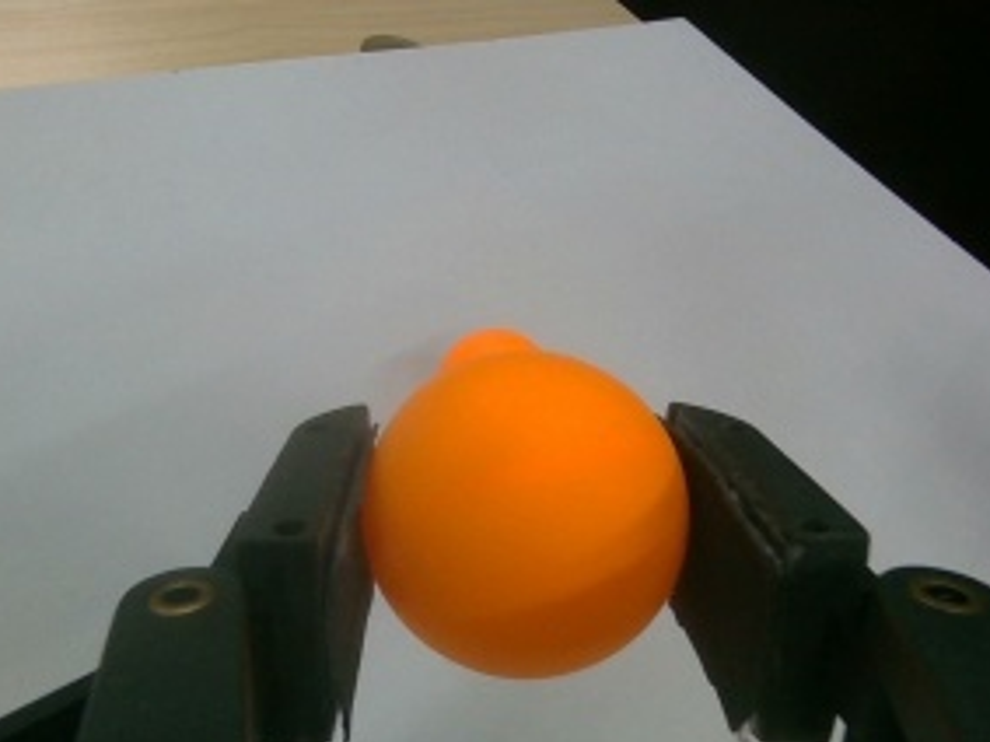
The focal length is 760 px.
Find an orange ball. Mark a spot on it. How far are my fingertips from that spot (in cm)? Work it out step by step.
Where the fingertips would meet: pixel (509, 470), depth ≈ 11.4 cm
Orange ball: pixel (522, 505), depth ≈ 7.0 cm
Forward = object depth - fingertip depth = 7.0 - 11.4 = -4.4 cm
Right of the fingertips ≈ -0.2 cm
Down from the fingertips ≈ 0.0 cm
Total distance = √(forward² + right² + down²) = √((-4.4)² + (-0.2)² + 0.0²) = 4.4 cm
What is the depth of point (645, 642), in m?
0.25
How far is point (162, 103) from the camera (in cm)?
32.3
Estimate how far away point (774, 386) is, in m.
0.34
